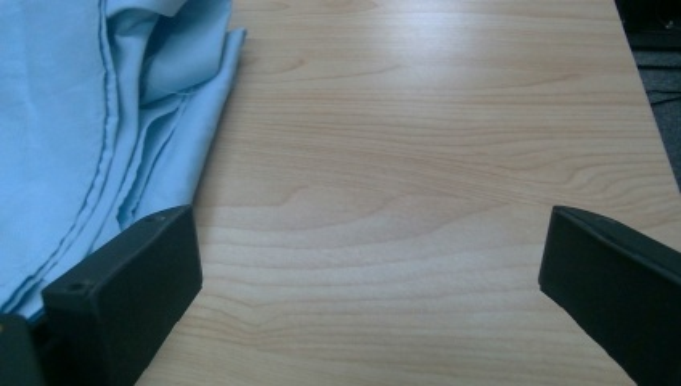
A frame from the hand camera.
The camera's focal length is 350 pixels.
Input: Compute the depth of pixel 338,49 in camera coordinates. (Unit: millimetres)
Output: Looks like 244 mm.
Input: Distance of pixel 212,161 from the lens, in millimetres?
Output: Maybe 208 mm.
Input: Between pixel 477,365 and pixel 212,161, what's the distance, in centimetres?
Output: I get 17.5 cm.
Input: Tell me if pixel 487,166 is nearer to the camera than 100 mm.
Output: No
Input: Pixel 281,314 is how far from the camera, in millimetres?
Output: That's 166 mm.
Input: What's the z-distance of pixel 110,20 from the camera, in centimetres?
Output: 18.6 cm.
